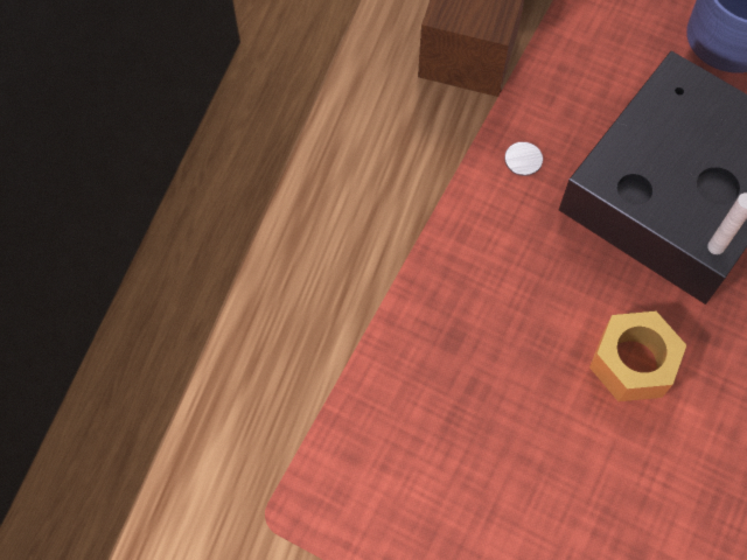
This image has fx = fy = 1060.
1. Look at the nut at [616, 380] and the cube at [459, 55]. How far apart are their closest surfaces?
~150 millimetres
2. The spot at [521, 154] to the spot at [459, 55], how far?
~64 millimetres
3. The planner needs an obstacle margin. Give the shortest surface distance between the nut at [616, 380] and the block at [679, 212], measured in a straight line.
~29 millimetres
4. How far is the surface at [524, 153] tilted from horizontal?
~0 degrees
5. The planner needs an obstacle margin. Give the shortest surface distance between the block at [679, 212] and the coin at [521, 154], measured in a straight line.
~22 millimetres
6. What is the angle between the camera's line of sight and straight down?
~24 degrees
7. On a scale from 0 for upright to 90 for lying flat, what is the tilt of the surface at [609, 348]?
~90 degrees
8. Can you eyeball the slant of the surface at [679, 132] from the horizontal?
~0 degrees
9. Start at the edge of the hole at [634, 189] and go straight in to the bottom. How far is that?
~6 millimetres
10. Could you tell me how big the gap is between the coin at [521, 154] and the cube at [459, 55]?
~32 millimetres
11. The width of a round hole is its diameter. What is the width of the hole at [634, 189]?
~18 millimetres
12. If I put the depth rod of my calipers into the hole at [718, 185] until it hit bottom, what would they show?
~5 millimetres
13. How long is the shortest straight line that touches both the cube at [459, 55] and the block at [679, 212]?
~67 millimetres
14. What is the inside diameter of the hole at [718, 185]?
~22 millimetres
